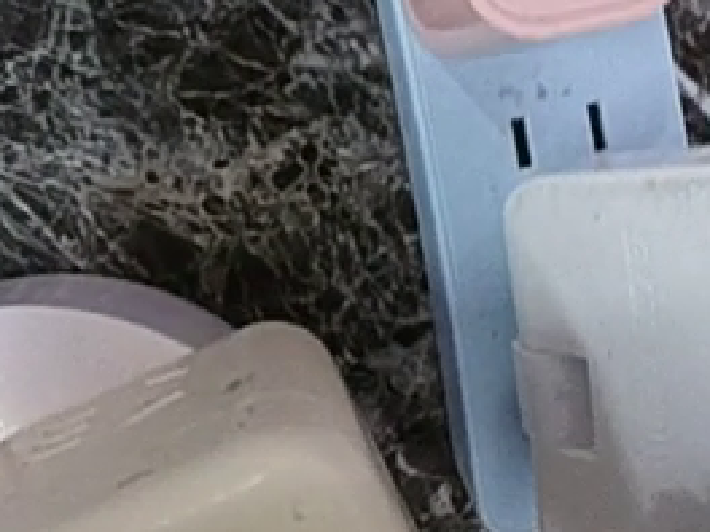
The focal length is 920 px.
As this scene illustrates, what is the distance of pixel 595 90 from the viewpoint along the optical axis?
0.139 metres

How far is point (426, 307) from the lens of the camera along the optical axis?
0.170 metres

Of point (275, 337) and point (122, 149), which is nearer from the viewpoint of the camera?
point (275, 337)

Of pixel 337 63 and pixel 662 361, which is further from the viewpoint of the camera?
pixel 337 63

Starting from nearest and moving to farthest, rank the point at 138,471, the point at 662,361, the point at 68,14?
the point at 138,471 → the point at 662,361 → the point at 68,14

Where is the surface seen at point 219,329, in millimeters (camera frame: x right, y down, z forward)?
(-23, 11, 158)

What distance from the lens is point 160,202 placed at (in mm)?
162

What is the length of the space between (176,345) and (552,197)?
5.9cm

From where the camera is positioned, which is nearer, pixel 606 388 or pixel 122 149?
pixel 606 388

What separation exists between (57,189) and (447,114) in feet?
0.236

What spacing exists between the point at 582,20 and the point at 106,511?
69 mm

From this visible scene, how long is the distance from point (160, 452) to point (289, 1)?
0.095 meters

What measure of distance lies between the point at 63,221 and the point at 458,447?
8.1cm

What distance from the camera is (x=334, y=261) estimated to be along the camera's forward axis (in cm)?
16.7

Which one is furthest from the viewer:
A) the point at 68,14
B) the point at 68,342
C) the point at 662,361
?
the point at 68,14

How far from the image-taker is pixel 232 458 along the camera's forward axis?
82 mm

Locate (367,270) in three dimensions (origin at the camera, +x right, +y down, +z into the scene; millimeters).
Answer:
(2, 1, 168)

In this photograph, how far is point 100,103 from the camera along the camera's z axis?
0.519ft

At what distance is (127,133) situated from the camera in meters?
0.159

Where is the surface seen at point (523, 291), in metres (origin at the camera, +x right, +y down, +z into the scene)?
(0.024, 0.004, 0.131)

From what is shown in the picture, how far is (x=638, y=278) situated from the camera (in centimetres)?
11.1

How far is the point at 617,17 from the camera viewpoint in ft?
0.313

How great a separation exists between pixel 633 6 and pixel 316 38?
0.250 feet
